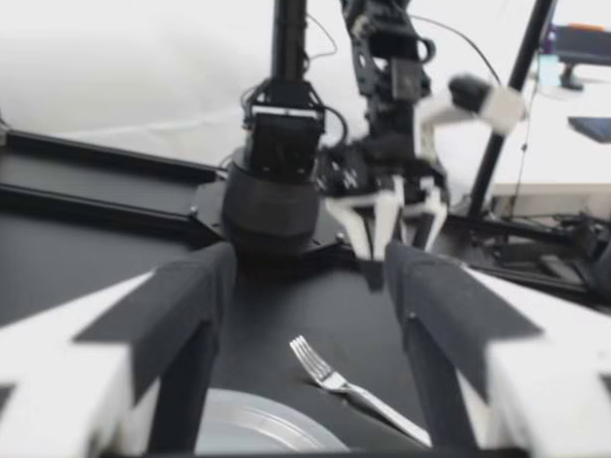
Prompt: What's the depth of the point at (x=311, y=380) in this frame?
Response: 59.5 centimetres

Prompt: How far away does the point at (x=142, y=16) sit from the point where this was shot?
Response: 97.1 centimetres

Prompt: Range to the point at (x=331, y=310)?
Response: 70.3 centimetres

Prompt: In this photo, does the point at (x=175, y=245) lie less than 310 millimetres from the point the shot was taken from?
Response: No

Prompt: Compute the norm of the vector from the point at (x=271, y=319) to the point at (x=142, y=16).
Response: 55.9 centimetres

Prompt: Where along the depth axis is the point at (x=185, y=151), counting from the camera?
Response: 110.1 centimetres

